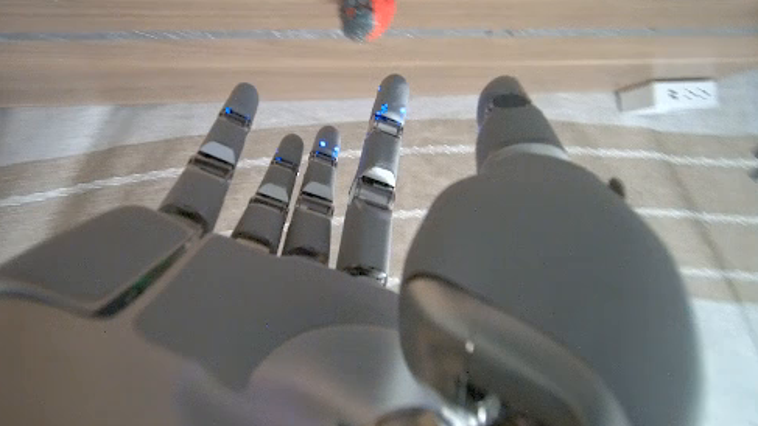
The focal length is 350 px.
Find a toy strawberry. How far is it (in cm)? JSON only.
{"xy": [368, 6], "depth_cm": 25.7}
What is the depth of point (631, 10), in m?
0.35
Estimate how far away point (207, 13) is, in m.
0.30
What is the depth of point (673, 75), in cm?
61.3
